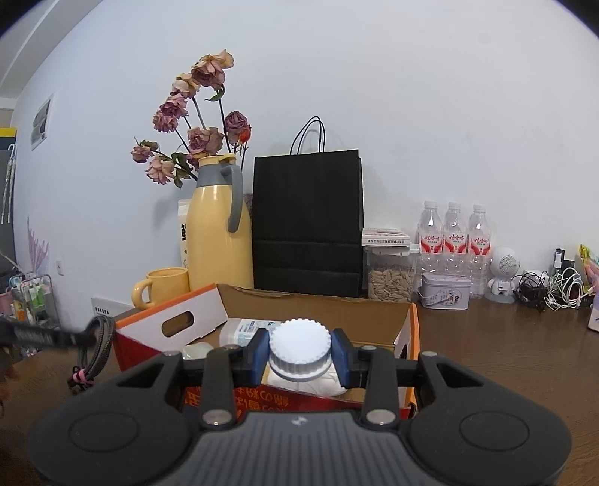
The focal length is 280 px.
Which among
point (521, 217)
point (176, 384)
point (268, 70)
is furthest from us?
point (268, 70)

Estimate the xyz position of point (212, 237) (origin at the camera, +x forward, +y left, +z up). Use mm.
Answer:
(516, 171, 63)

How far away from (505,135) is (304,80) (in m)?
0.57

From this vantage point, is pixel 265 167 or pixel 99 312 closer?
pixel 265 167

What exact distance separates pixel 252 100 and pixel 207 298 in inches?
23.43

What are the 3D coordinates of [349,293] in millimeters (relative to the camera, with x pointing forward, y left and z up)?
(601, -106, -52)

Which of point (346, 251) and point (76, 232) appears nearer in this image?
point (346, 251)

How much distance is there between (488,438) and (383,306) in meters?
0.35

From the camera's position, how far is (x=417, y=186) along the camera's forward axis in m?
0.62

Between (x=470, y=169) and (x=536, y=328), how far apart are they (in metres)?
0.41

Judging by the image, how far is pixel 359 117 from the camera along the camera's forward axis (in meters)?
0.63

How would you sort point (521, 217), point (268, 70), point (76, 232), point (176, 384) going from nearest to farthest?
point (176, 384) < point (521, 217) < point (268, 70) < point (76, 232)

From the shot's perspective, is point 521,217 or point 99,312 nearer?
point 521,217

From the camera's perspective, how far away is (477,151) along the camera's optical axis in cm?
55.5

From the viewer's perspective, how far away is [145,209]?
2.881ft

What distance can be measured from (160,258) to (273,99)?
0.65 m

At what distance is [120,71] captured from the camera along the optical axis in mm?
809

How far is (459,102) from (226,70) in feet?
2.28

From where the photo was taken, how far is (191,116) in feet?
2.47

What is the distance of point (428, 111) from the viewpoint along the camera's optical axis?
0.57 meters

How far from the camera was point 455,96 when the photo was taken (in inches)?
21.12

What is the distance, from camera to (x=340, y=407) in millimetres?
173

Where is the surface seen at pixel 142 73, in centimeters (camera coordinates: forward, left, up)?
(77.9, 64.8, 80.3)
